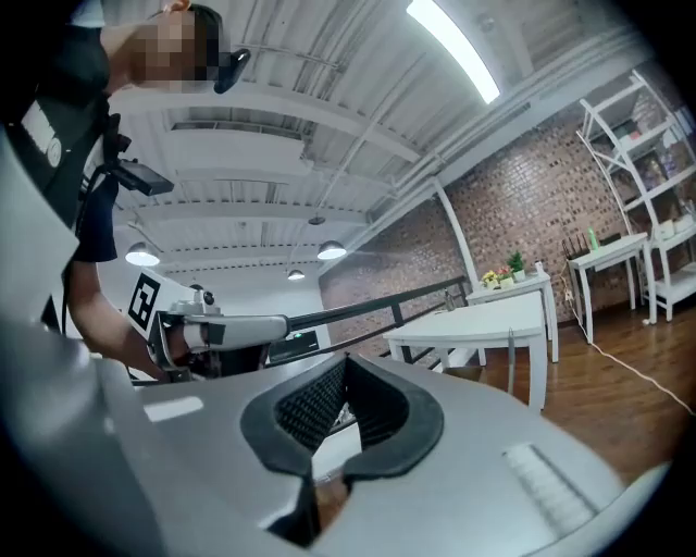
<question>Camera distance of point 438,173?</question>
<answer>2.1 m</answer>
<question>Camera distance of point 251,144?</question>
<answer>1.2 m</answer>
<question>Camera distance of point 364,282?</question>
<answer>4.1 m</answer>
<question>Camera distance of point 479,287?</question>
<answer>1.8 m</answer>
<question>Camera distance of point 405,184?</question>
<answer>2.3 m</answer>
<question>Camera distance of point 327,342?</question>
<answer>6.4 m</answer>
